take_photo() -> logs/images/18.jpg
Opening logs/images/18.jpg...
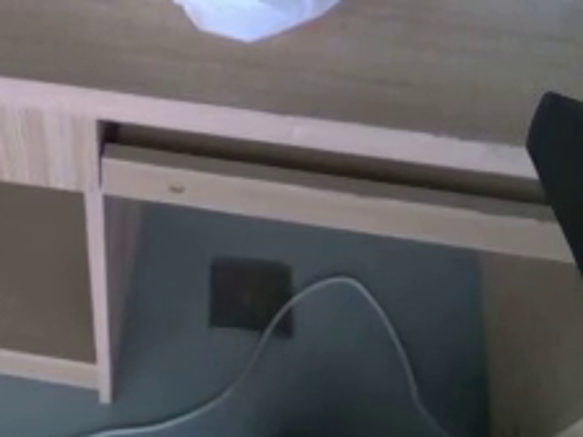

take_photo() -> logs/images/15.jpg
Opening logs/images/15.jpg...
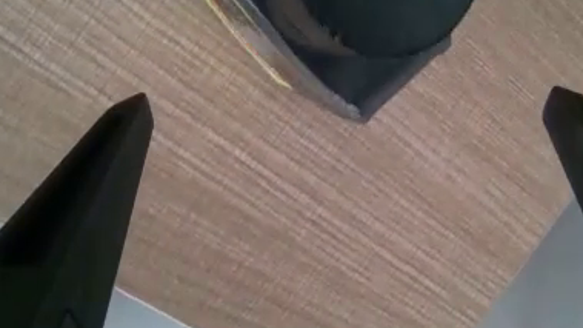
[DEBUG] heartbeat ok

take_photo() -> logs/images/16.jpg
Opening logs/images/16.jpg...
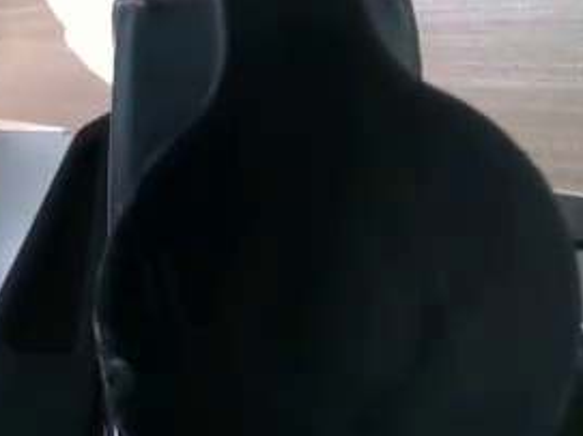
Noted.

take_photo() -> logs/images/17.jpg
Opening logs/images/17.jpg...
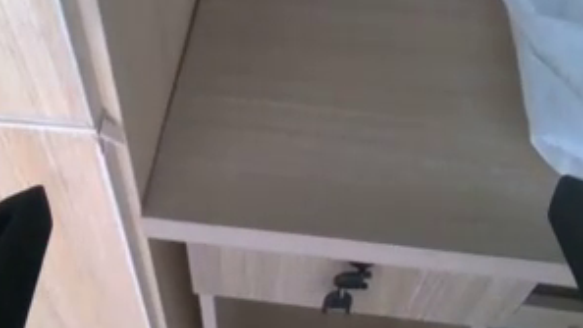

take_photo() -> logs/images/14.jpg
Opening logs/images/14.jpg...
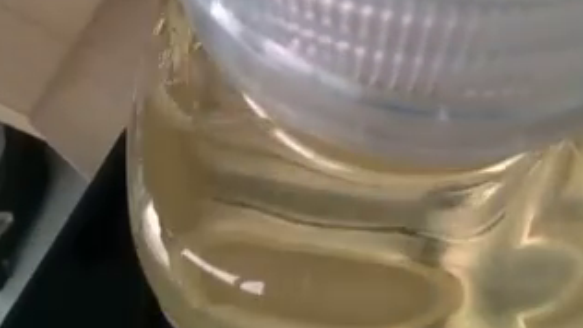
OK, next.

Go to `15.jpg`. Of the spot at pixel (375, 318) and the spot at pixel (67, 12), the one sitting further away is the spot at pixel (375, 318).
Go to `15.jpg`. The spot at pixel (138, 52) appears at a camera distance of 18.8 centimeters.
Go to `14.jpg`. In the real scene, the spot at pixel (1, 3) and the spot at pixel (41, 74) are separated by 11.5 centimeters, point to point.
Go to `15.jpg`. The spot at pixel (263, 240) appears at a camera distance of 21.3 centimeters.
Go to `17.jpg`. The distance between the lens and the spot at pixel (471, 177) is 52.1 centimeters.
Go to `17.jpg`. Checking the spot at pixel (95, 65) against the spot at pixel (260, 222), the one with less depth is the spot at pixel (95, 65).
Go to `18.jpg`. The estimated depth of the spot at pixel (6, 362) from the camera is 102.4 centimeters.
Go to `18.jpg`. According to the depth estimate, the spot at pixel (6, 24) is 50.5 centimeters from the camera.
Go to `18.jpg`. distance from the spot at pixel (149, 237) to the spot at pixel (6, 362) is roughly 28.1 centimeters
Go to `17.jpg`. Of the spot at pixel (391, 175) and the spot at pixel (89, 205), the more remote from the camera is the spot at pixel (391, 175).
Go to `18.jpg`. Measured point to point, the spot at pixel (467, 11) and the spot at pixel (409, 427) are 69.0 centimeters apart.
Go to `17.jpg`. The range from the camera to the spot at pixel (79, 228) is 46.7 centimeters.
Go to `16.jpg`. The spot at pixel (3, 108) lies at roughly 77.7 centimeters from the camera.
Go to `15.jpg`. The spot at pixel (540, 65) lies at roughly 22.3 centimeters from the camera.
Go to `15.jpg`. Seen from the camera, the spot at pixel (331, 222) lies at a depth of 21.8 centimeters.
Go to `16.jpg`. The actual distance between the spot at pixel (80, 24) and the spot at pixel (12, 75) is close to 27.3 centimeters.
